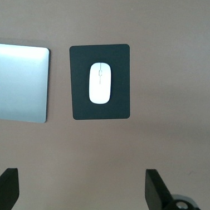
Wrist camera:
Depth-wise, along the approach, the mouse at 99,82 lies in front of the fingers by 42.9 cm.
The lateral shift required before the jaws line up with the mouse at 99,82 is 2.1 cm to the right.
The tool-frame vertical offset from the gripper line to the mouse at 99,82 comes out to 7.0 cm up.
